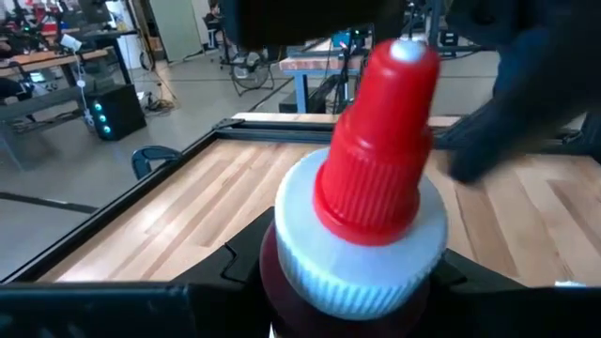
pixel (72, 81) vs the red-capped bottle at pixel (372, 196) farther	pixel (72, 81)
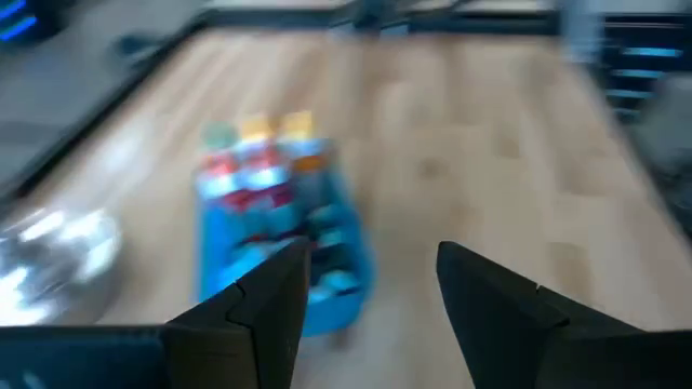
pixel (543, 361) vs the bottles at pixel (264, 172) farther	bottles at pixel (264, 172)
